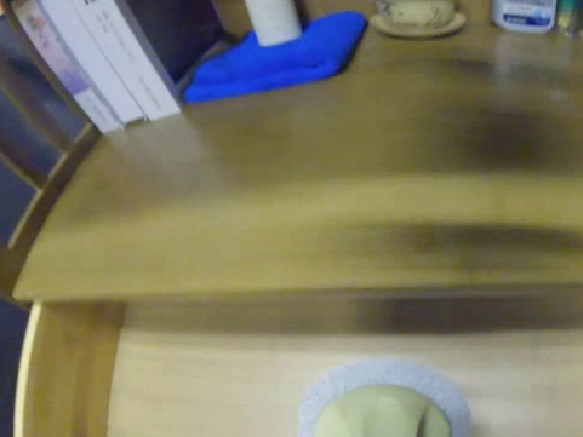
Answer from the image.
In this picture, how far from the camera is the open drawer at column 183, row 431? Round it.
10 in.

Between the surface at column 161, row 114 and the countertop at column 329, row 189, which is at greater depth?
The surface at column 161, row 114.

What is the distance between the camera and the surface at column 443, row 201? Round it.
7 in.

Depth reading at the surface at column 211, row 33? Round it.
15 in.

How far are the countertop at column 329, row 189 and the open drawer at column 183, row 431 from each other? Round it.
9 in.

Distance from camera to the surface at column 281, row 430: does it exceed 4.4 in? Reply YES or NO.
YES.

